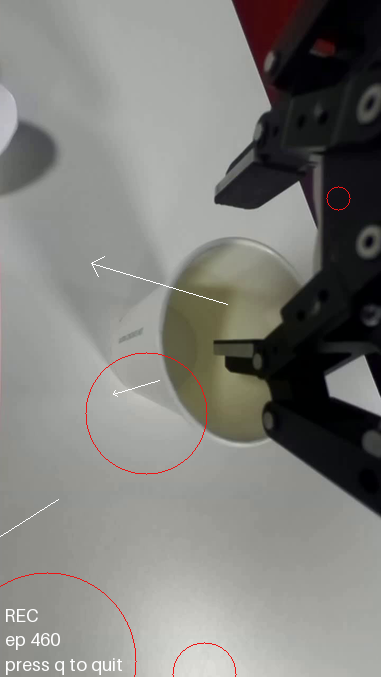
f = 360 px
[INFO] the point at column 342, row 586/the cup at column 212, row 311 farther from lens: The point at column 342, row 586
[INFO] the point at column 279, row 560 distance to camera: 10 inches
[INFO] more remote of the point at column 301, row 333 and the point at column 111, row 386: The point at column 111, row 386
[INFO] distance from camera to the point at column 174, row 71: 9 inches
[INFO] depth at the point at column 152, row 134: 9 inches
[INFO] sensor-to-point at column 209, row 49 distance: 10 inches
